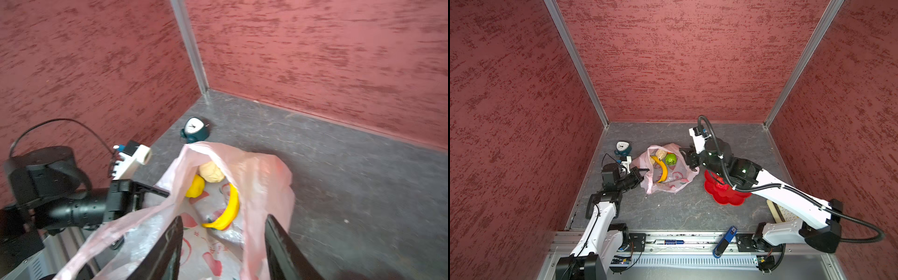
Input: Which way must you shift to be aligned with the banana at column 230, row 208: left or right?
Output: right
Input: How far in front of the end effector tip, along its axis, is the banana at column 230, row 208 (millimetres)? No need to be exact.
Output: 220 mm
